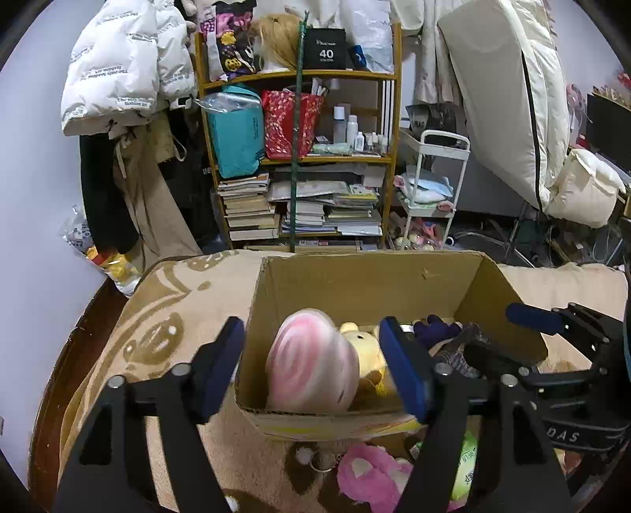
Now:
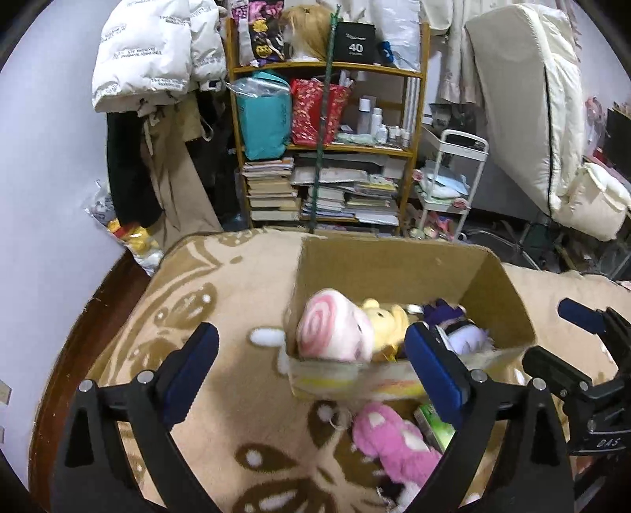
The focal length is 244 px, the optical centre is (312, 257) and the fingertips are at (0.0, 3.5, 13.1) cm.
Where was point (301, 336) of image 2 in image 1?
[272, 369]
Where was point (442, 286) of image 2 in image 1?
[433, 299]
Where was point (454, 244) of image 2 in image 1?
[443, 251]
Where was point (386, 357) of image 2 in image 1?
[374, 385]
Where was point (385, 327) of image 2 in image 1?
[368, 350]
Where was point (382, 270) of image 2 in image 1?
[360, 287]
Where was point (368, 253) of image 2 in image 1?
[340, 270]
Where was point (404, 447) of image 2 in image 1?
[395, 494]
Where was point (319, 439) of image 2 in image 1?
[299, 485]
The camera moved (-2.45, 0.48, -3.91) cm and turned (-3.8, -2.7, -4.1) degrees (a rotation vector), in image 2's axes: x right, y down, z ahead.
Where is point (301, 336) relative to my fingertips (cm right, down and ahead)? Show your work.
Match in image 1: (272, 369)
Lens distortion: too large to triangulate
Depth by eye ≈ 20.4 cm
Right of the camera ≈ -0.9 cm
Down from the camera ≈ 6.8 cm
Offset = (right, down, depth) − fingertips = (-0.9, 6.8, 20.4) − (0.0, 3.5, 13.1) = (-0.9, 3.3, 7.3) cm
Between the fingers? no
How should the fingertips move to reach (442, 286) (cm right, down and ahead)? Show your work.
Match in image 1: (433, 299)
Lens distortion: too large to triangulate
Depth by eye ≈ 29.5 cm
Right of the camera ≈ 17.6 cm
Down from the camera ≈ 3.9 cm
Offset = (right, down, depth) − fingertips = (17.6, 3.9, 29.5) − (0.0, 3.5, 13.1) = (17.6, 0.4, 16.4) cm
Between the fingers? no
